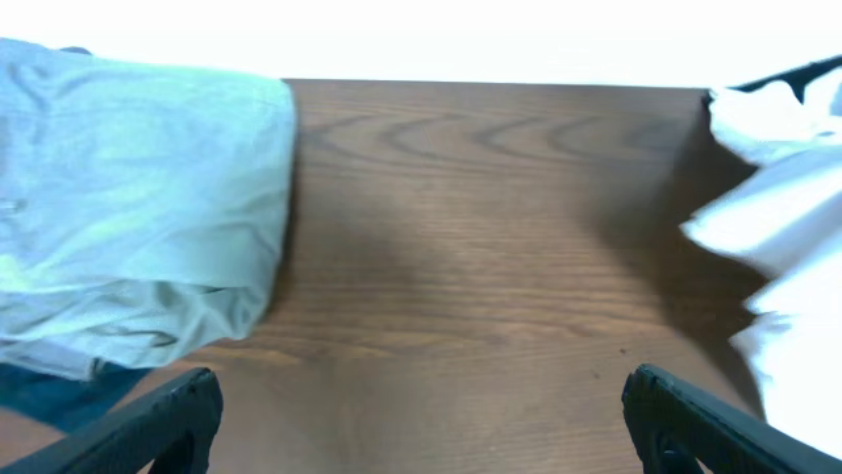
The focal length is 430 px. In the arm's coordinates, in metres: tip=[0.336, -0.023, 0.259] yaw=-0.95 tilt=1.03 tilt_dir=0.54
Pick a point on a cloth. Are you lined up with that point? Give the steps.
Cloth: at (148, 146)
Going straight down, the gripper lands at: (369, 472)
Gap right in the image ≈ -0.198 m
Gap up in the image ≈ 0.218 m
Image right, in the arm's axes = (cos(yaw), sin(yaw)) = (cos(-0.95), sin(-0.95)) = (0.582, -0.813)
Image up, in the arm's axes = (-sin(yaw), cos(yaw)) = (0.813, 0.582)
Move = gap right × image right + gap up × image up = -0.198 × (0.582, -0.813) + 0.218 × (0.813, 0.582) = (0.062, 0.288) m
Goal = tip + move = (0.336, -0.023) + (0.062, 0.288) = (0.398, 0.265) m
Length of the move = √(0.062² + 0.288²) = 0.295 m
Lined up (within 0.02 m)? 0.295 ≥ 0.02, so no
